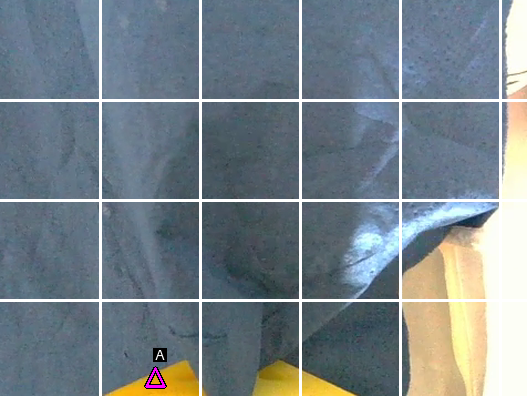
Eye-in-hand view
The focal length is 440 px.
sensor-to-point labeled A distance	7.5 cm
